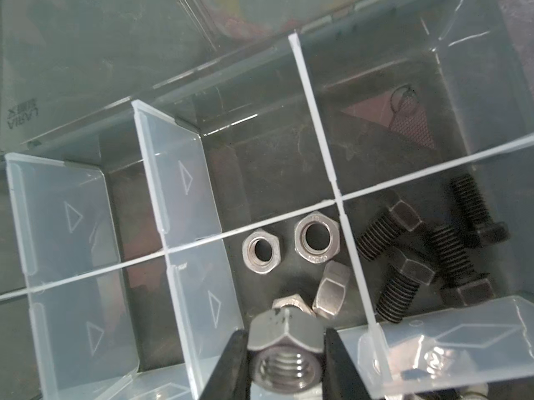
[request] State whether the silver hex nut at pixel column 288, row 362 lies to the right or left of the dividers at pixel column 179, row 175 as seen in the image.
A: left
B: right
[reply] B
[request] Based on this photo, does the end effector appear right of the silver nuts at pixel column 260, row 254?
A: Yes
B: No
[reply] A
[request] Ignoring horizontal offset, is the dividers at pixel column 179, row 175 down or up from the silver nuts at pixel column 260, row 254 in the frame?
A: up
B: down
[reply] A
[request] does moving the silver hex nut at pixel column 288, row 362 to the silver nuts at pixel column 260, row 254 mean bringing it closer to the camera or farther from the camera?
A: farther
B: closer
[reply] A
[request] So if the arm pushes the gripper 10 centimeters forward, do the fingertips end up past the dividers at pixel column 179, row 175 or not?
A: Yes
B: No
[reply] A
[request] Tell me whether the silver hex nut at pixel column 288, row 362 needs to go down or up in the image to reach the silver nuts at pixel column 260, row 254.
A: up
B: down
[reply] A
